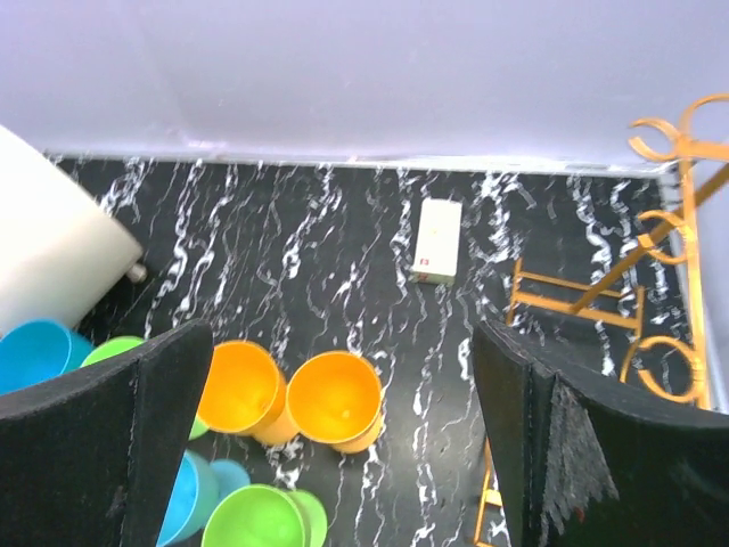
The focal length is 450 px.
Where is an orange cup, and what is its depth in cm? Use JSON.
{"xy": [244, 393], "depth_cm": 47.9}
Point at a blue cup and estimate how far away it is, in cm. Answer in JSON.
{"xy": [41, 350], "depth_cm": 47.7}
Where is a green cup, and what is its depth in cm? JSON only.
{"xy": [262, 515], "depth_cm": 38.3}
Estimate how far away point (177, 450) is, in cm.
11.9
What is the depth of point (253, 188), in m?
0.708
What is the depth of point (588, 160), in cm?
69.6
